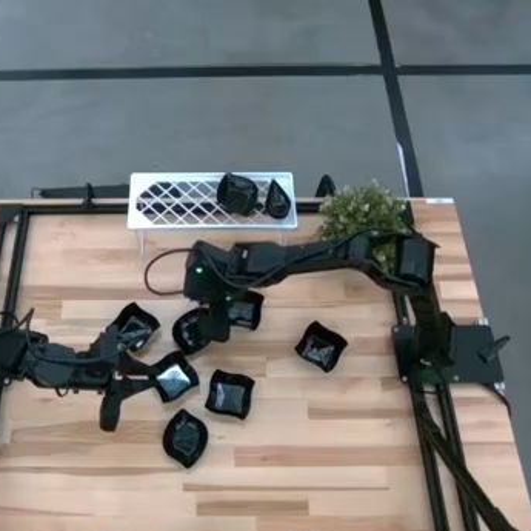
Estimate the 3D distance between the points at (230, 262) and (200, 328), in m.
0.154
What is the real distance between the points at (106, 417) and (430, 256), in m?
0.573
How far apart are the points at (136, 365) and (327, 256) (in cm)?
40.0
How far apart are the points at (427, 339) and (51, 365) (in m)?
0.661
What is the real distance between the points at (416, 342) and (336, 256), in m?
0.303
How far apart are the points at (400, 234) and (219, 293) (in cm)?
35.4
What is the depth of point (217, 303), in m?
0.982
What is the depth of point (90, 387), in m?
0.855
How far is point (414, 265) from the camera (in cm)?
71.0
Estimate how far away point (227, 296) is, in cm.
95.2
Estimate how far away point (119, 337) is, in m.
0.909
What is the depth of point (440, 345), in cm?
89.3
